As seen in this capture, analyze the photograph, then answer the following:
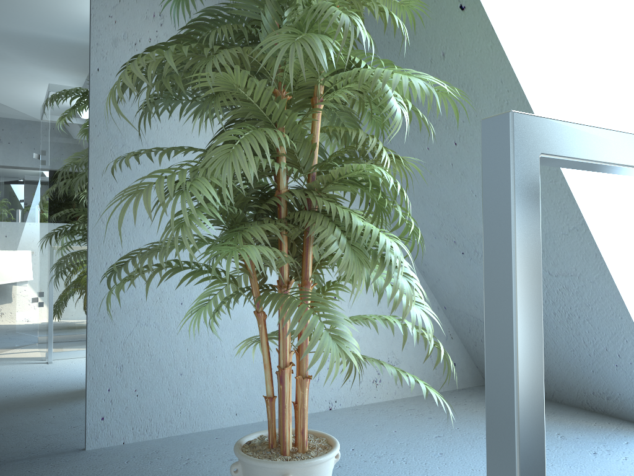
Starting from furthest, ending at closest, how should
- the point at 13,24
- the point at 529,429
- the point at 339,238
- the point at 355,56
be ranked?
the point at 13,24 → the point at 355,56 → the point at 339,238 → the point at 529,429

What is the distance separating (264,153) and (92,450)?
56.9 inches

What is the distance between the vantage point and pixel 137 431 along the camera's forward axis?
229 cm

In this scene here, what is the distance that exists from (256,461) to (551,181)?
1.44 metres

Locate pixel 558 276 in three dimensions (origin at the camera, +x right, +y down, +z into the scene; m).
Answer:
(1.02, 0.16, 2.31)

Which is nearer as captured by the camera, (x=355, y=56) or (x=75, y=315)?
(x=355, y=56)

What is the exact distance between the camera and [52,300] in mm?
2162

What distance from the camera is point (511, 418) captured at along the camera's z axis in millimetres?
380

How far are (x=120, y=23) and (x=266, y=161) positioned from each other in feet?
4.61

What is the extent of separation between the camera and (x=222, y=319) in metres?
2.49

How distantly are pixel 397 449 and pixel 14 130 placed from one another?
1948 mm

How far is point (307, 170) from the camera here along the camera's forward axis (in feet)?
4.73

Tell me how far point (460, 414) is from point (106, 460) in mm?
1612

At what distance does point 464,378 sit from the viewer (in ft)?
10.5

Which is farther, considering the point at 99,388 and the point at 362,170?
the point at 99,388

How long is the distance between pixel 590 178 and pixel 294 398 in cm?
163

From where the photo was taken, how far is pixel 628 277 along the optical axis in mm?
2158

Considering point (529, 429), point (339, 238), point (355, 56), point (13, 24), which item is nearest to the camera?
point (529, 429)

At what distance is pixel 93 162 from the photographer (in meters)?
2.24

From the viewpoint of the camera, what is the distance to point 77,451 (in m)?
2.18

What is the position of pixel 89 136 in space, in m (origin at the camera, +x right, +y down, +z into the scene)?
(-0.93, -0.41, 2.24)

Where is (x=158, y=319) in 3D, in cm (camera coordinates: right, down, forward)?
(-68, 35, 235)

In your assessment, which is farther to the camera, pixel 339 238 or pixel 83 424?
pixel 83 424
